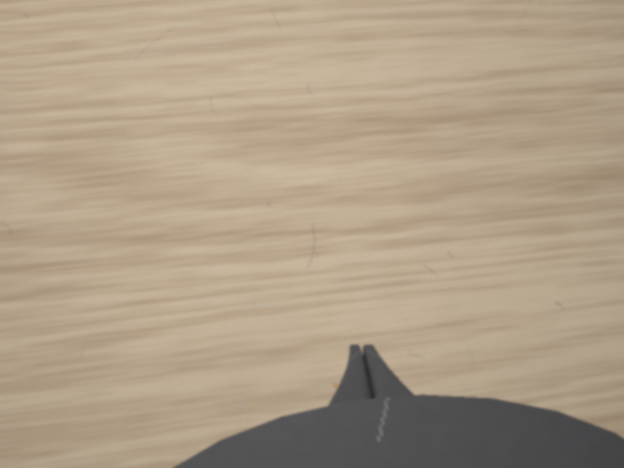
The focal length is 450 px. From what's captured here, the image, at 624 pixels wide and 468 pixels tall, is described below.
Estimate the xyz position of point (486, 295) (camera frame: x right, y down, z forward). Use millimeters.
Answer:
(81, 29, 209)

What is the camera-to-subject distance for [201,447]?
0.615ft

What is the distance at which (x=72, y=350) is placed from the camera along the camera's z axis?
199mm

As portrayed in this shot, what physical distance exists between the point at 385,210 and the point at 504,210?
60 millimetres

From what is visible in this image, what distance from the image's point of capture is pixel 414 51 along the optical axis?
25.4cm

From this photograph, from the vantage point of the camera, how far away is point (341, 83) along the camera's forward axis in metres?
0.246

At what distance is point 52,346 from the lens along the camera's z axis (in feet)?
0.655

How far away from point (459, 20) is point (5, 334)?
0.282 meters

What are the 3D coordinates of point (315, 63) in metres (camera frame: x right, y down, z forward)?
(0.002, -0.094, 0.250)

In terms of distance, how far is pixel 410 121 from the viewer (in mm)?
239

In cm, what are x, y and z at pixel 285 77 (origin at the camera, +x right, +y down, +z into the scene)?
(-1.4, -8.5, 24.7)

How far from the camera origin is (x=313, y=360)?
199mm

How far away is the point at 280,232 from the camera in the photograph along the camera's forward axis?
218 mm

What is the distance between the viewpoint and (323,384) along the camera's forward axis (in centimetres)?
19.6
